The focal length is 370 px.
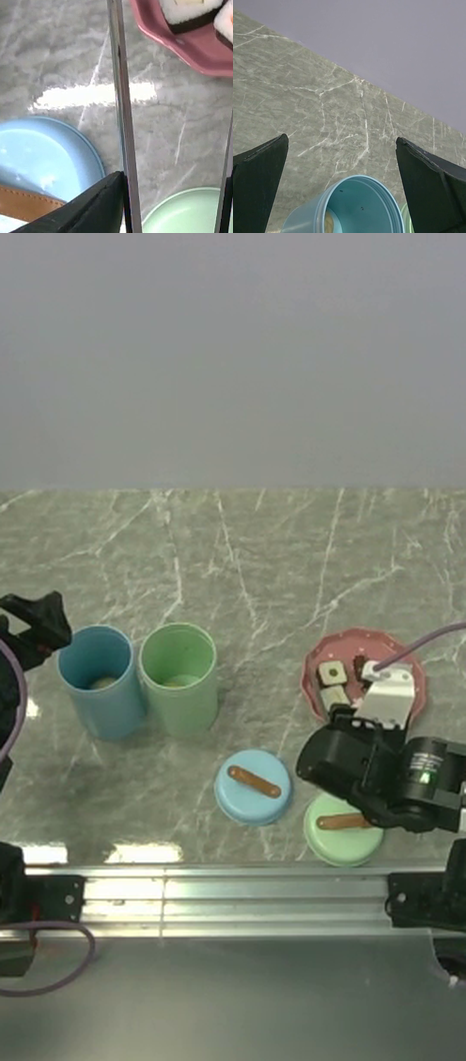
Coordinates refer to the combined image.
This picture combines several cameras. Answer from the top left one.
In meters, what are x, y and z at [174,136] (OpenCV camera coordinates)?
(0.042, 0.015, 0.267)

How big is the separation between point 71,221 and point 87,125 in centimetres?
19.0

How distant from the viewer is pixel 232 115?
0.818 ft

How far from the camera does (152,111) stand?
273mm

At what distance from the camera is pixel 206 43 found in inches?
10.05

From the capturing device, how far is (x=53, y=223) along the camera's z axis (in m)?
0.098

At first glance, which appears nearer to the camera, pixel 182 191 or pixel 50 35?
pixel 182 191

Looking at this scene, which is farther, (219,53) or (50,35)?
(50,35)

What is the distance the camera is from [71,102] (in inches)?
11.43

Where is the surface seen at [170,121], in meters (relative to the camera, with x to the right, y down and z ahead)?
(0.039, 0.004, 0.268)

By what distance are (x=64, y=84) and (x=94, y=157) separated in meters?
0.061

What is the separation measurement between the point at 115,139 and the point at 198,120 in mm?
63

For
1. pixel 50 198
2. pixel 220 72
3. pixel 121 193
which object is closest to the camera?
pixel 121 193

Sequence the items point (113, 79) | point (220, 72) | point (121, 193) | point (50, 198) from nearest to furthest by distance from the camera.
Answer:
point (121, 193) < point (220, 72) < point (50, 198) < point (113, 79)

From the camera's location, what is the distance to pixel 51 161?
0.266 metres

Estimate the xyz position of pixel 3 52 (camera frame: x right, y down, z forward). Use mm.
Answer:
(-85, -49, 308)

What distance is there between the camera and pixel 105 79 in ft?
0.933

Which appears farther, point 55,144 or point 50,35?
point 50,35

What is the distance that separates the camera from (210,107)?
26.1cm

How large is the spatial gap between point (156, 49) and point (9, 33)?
0.115 metres

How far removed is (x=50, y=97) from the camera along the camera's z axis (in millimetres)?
295

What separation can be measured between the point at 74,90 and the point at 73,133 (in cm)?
3.3

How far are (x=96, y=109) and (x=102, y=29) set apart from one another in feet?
0.197
